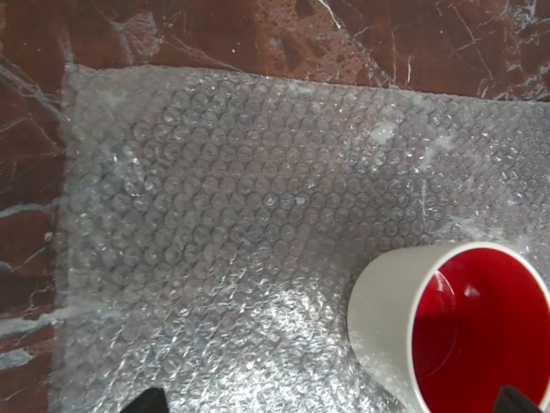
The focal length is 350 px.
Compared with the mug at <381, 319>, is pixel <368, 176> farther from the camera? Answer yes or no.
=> yes
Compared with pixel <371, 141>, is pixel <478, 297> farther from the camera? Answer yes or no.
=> no
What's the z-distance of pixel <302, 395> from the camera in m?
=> 0.208
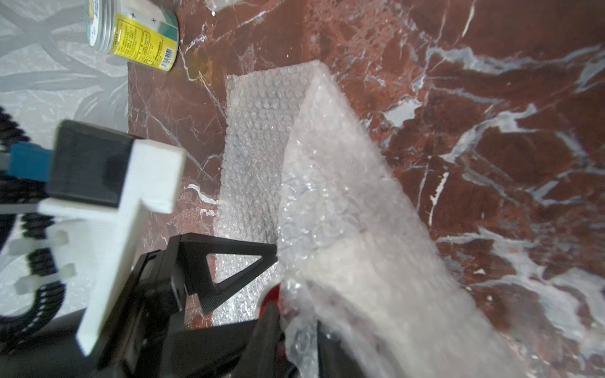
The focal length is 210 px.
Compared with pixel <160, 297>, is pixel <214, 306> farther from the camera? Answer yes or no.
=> yes
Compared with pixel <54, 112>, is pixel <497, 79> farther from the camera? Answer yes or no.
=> no
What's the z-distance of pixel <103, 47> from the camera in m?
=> 0.264
